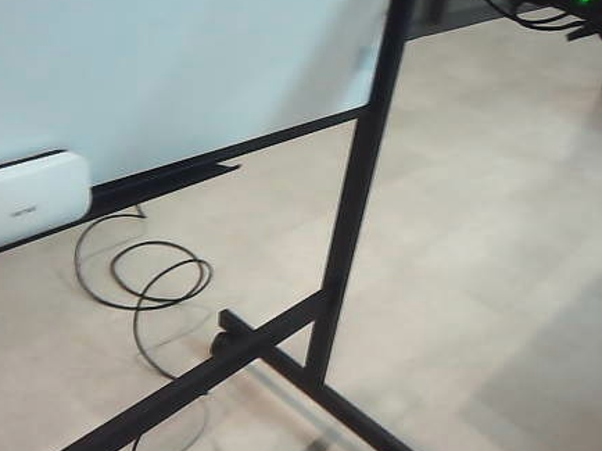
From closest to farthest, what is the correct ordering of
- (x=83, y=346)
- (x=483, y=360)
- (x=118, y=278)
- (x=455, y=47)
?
(x=83, y=346), (x=483, y=360), (x=118, y=278), (x=455, y=47)

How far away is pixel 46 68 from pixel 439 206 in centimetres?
168.1

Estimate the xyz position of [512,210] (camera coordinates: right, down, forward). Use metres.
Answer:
(0.709, -0.051, 2.087)

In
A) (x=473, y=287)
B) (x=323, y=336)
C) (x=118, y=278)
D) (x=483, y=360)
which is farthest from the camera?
(x=473, y=287)

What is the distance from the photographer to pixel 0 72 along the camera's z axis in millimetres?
484

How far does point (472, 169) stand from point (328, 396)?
4.507 feet

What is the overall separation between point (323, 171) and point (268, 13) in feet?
4.996

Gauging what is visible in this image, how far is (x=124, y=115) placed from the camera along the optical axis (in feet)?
1.921

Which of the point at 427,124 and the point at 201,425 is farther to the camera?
the point at 427,124

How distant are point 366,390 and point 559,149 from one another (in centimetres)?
168.2

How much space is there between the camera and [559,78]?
335.8cm

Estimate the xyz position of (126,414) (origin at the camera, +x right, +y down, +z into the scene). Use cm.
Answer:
(-22.4, 24.4, 81.6)

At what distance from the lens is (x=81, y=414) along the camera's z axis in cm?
120.9

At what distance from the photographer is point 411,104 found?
2801mm

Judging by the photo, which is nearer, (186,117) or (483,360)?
(186,117)

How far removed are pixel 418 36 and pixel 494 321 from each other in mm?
2499

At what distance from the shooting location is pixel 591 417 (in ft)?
4.410

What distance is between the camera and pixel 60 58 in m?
0.515

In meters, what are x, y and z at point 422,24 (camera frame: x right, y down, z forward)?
(0.690, -1.141, 3.598)

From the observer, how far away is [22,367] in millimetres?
1292

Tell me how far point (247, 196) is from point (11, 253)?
683 mm

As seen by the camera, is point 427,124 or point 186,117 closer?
point 186,117

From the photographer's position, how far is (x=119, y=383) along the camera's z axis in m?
1.280
